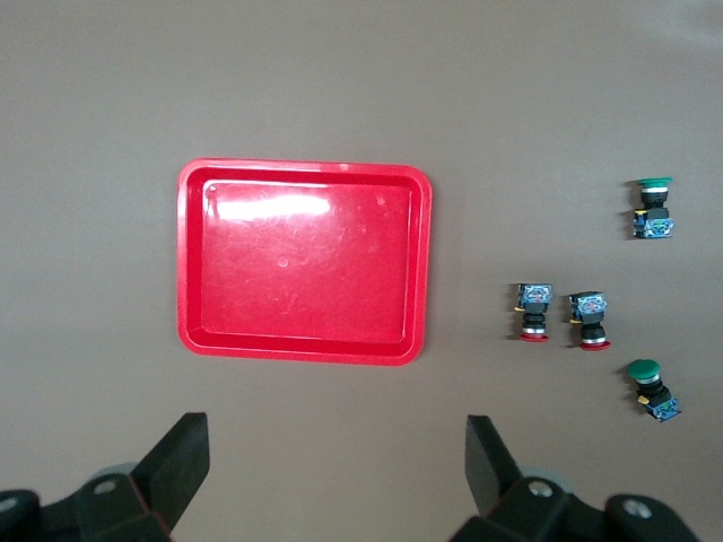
Query: To pick up the red tray, how wide is it across?
[A] 332 millimeters
[B] 178 millimeters
[C] 618 millimeters
[D] 95 millimeters
Result: A
Query: What's the distance to the red tray from the camera position?
[A] 307 millimeters
[B] 604 millimeters
Result: B
